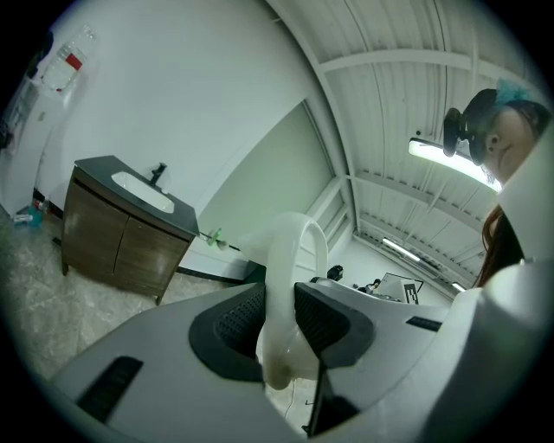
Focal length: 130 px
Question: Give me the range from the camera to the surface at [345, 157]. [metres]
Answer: 2.078 metres

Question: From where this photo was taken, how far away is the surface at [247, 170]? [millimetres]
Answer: 1353 millimetres

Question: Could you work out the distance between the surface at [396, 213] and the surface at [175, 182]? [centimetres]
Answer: 382.3 centimetres

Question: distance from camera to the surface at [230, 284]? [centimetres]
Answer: 165.0 centimetres

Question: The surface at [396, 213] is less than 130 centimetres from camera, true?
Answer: no

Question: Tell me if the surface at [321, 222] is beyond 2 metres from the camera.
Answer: yes

